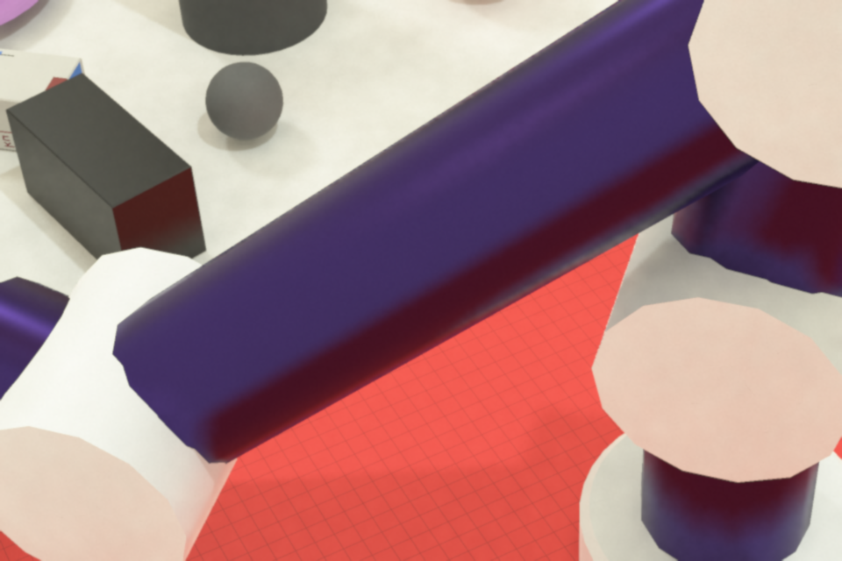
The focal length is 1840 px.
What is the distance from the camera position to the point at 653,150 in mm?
585

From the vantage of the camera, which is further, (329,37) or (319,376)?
(329,37)

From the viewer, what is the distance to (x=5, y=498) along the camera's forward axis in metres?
0.712

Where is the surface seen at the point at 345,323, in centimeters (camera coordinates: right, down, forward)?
(-2.7, 1.5, 64.7)

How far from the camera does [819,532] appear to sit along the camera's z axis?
2.488ft

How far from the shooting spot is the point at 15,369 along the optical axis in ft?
2.359

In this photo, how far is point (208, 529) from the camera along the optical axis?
0.820m

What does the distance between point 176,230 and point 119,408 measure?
0.846 ft

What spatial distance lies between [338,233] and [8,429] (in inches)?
5.83

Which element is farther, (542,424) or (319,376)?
(542,424)

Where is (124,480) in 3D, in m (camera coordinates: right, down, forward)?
(-0.109, 0.074, 0.679)

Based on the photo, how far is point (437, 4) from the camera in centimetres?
110.2

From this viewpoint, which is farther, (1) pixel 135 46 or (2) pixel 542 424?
(1) pixel 135 46

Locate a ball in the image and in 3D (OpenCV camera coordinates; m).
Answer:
[244, 100], at (-0.095, -0.097, 0.988)

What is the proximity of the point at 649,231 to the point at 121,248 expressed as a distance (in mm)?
330

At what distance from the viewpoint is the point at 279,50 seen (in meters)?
1.076

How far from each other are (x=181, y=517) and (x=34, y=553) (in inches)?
3.22

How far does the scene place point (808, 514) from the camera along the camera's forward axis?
0.750 metres
